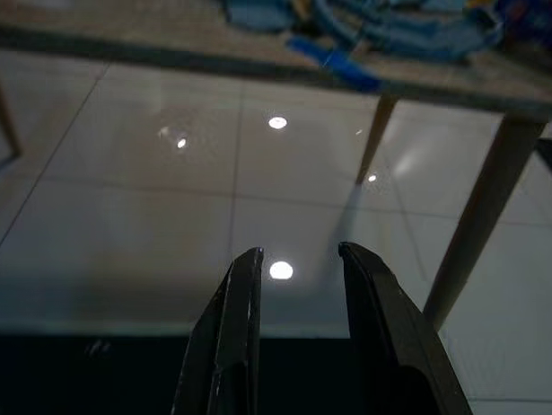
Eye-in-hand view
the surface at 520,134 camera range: 43.7 centimetres
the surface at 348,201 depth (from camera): 117.1 centimetres
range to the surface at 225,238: 100.4 centimetres
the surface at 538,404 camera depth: 86.5 centimetres
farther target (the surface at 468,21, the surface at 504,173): the surface at 504,173
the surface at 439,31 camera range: 27.9 centimetres
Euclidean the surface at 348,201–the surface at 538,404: 68.5 centimetres
